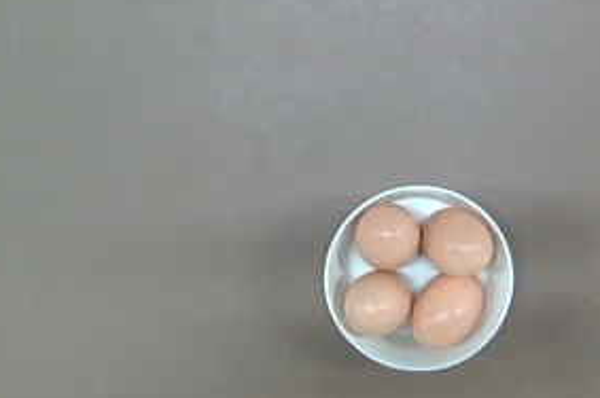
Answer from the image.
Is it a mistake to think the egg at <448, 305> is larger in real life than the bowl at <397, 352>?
yes
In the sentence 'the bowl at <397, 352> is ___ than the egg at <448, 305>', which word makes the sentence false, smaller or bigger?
smaller
